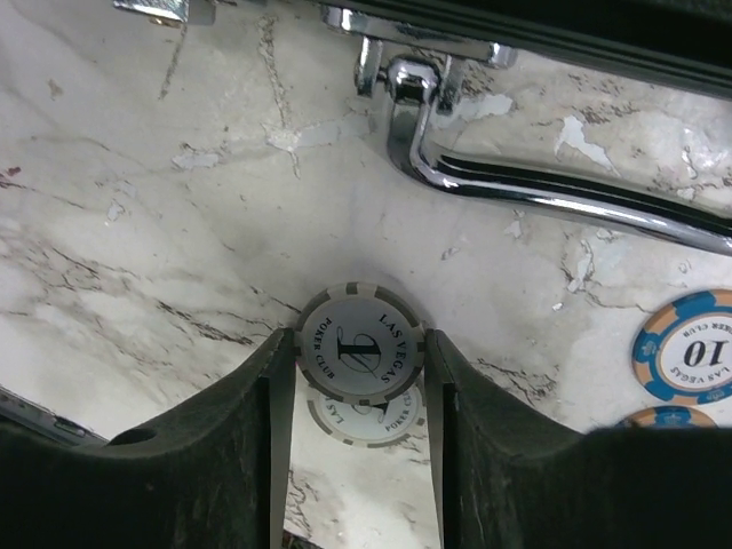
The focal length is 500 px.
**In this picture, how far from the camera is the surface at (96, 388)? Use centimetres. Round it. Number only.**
17

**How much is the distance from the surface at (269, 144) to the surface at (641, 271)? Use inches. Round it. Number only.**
4

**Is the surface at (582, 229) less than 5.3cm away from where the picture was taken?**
No

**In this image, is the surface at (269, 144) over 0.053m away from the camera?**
Yes

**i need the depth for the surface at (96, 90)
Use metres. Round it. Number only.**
0.13

